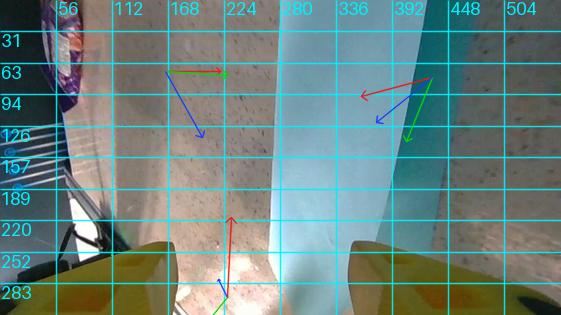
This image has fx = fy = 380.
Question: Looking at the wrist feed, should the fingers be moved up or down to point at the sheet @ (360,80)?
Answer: up

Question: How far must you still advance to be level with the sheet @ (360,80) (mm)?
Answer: 97

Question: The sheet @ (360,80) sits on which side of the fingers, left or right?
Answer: right

